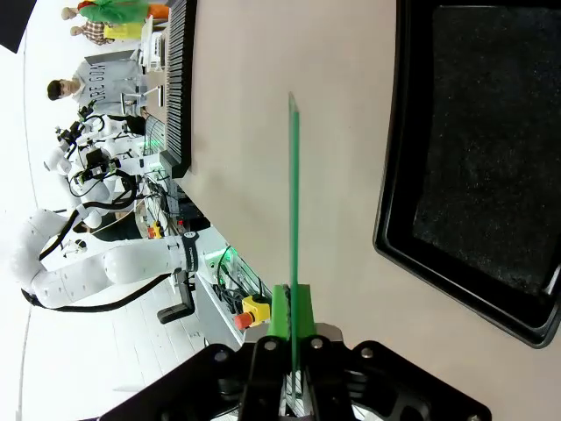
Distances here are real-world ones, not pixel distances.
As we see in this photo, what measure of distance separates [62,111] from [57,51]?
3.278 ft

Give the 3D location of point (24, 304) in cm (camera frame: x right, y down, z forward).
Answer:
(-335.5, 112.4, 301.7)

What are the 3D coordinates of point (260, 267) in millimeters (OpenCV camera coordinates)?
(-31, 72, 462)

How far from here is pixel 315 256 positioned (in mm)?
335

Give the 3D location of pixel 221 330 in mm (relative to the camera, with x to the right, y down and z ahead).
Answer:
(-214, 395, 1056)

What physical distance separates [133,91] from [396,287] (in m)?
2.895

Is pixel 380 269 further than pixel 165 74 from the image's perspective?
No

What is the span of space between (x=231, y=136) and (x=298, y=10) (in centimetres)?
24.1

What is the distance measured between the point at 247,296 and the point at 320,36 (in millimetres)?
769

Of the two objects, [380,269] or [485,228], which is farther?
[380,269]

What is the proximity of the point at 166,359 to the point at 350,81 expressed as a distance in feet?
10.590

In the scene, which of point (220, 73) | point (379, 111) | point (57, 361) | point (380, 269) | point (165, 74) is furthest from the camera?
point (57, 361)

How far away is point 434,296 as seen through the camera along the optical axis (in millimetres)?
205

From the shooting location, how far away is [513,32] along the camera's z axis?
112 millimetres

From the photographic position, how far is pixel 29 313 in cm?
290.1

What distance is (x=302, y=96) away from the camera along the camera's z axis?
1.014 ft

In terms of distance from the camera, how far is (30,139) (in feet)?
12.225

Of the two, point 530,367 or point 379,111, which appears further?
point 379,111

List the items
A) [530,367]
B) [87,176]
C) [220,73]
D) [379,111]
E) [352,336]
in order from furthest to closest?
[87,176] > [220,73] > [352,336] > [379,111] > [530,367]

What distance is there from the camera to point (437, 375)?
20.3 centimetres

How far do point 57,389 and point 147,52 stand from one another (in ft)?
10.277

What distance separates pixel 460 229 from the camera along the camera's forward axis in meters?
0.170

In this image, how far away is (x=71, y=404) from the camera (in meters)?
2.068
